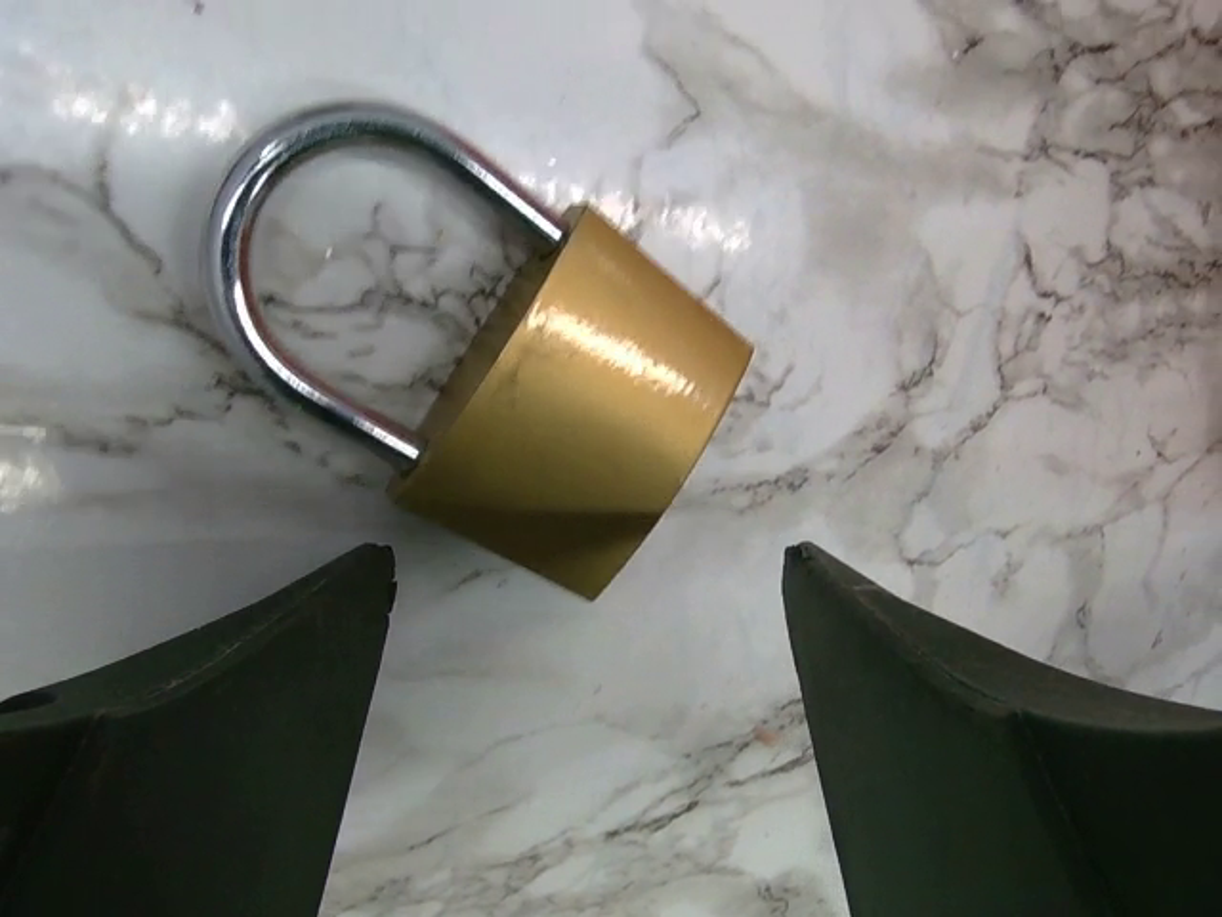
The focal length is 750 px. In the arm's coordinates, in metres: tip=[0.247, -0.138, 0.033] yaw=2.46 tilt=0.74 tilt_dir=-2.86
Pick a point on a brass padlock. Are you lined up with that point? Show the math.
Brass padlock: at (569, 425)
Spot straight below the gripper: (573, 552)
Offset right in the picture ≈ -0.001 m
Offset up in the picture ≈ 0.028 m
Picture right, in the arm's axes = (cos(yaw), sin(yaw)) = (cos(2.46), sin(2.46)) = (-0.777, 0.630)
Picture up, in the arm's axes = (-sin(yaw), cos(yaw)) = (-0.630, -0.777)
Move = offset right × picture right + offset up × picture up = -0.001 × (-0.777, 0.630) + 0.028 × (-0.630, -0.777) = (-0.017, -0.022) m
New position = tip + move = (0.247, -0.138) + (-0.017, -0.022) = (0.230, -0.160) m
Distance to move = √((-0.017)² + (-0.022)²) = 0.028 m
Lined up (within 0.02 m)? 0.028 ≥ 0.02, so no
